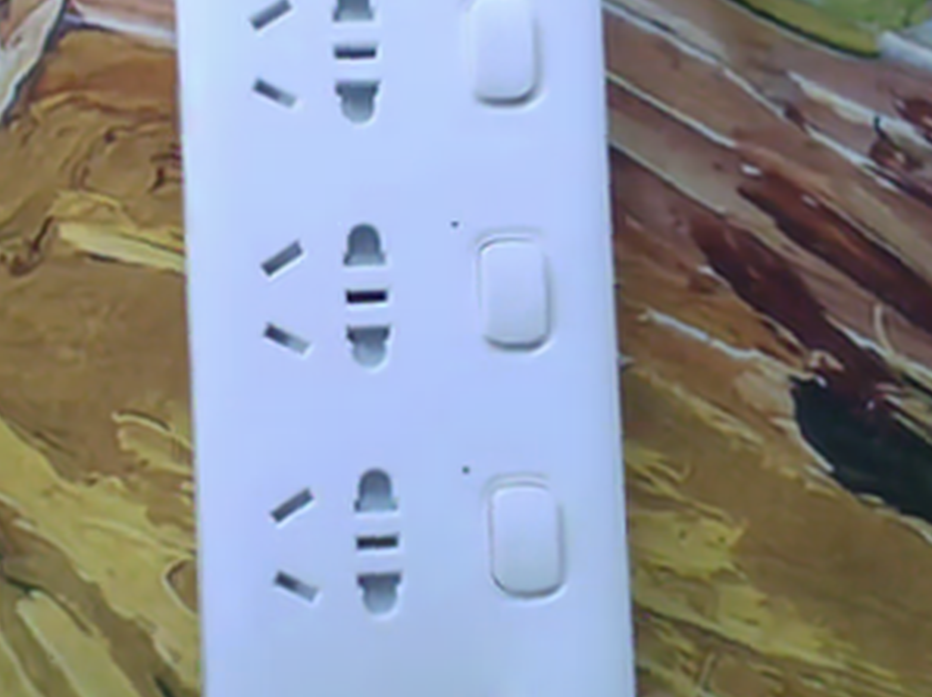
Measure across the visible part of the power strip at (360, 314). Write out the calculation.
True size: about 7.1 cm
Edges: (191, 322), (609, 303)
Size in pixels = sqrt((609 - 191)^2 + (322 - 303)^2) = 418 px
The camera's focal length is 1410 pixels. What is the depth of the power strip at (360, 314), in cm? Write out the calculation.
Distance from the camera = focal length * true size / size in pixels = 1410 * 7.1 / 418 = 23.9 cm
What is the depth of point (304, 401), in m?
0.24
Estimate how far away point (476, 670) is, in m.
0.24
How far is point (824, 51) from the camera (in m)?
0.27
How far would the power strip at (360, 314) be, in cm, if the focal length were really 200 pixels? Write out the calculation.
Distance from the camera = focal length * true size / size in pixels = 200 * 7.1 / 418 = 3.4 cm
